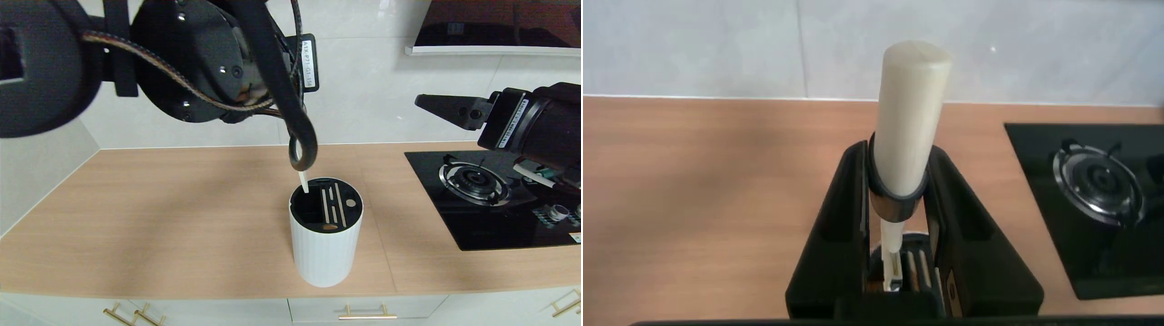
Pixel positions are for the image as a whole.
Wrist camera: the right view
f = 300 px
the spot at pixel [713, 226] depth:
21.2 in
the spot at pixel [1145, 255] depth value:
19.7 in
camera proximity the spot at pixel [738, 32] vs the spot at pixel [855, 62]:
the spot at pixel [738, 32]
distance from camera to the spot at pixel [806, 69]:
28.0 in
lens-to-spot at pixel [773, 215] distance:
22.3 in
